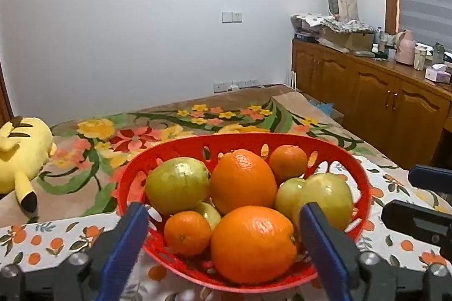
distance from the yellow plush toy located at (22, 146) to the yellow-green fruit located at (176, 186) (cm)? Roughly 81.6 cm in a straight line.
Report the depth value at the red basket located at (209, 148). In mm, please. About 351 mm.
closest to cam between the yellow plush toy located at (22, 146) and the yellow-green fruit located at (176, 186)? The yellow-green fruit is the nearer one.
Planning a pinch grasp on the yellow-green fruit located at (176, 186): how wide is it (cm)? Close to 6.7 cm.
